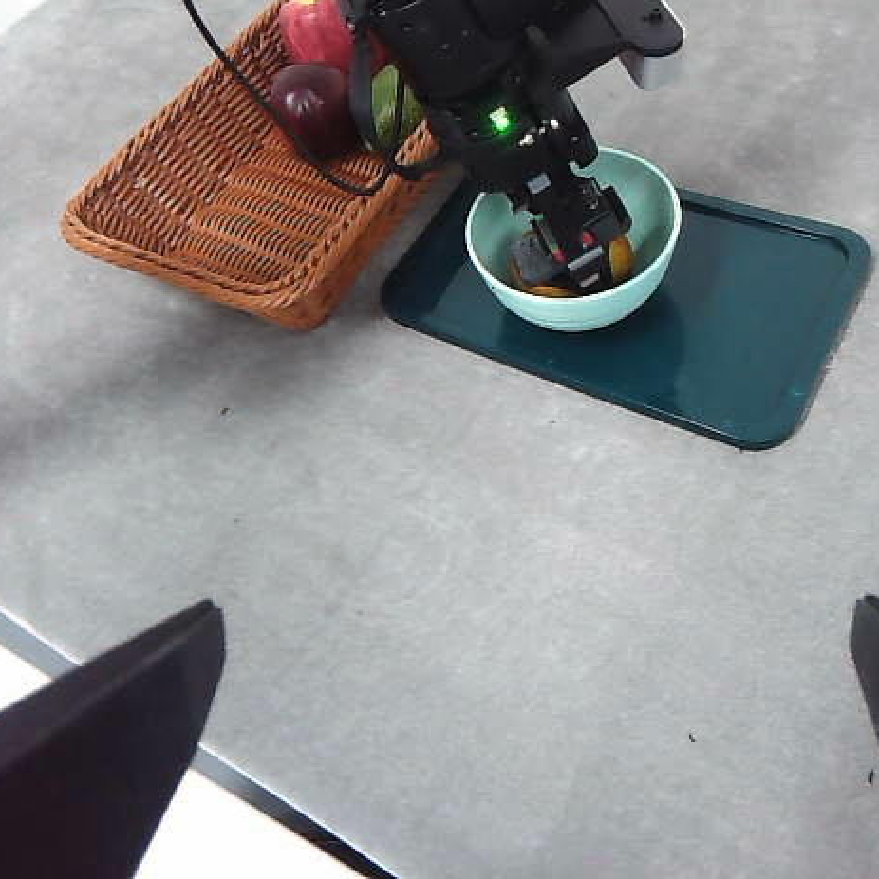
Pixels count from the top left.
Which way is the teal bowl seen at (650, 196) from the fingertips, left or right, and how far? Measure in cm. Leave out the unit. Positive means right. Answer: +6.4
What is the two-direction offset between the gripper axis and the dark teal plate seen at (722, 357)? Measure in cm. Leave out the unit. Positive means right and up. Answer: (+10.3, -6.8)
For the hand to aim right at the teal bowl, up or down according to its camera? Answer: up
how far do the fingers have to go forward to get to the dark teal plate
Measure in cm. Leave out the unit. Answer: 35.5
